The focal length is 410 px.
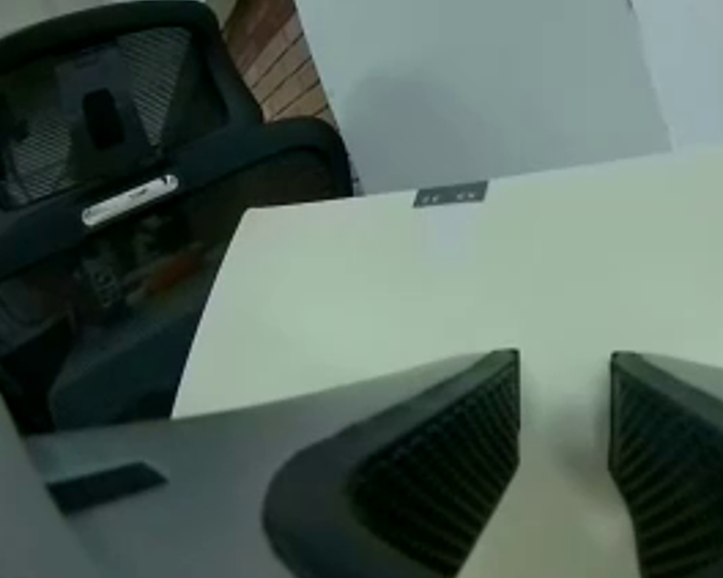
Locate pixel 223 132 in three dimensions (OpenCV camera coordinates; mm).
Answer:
(-162, -159, 469)

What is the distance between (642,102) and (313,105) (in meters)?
0.895

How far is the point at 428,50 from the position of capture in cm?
30.3

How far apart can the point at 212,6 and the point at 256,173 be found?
787 millimetres

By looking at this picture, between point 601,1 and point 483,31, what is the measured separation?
0.322ft

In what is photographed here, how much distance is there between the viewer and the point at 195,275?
0.489 metres

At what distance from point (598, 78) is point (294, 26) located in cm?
86.1

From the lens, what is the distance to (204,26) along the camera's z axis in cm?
42.3

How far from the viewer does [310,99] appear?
96.5 centimetres

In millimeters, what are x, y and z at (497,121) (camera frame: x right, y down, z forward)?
(94, -122, 281)

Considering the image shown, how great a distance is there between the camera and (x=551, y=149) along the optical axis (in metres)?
0.253

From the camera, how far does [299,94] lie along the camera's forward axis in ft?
3.286

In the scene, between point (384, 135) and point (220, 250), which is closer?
point (384, 135)

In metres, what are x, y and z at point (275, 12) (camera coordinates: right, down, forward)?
(-0.257, -0.615, 0.898)

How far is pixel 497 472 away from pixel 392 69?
346mm

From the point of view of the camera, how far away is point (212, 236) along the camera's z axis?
482 millimetres

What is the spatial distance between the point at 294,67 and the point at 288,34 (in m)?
0.080

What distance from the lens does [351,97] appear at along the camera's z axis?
445 millimetres

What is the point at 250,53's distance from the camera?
1.120m
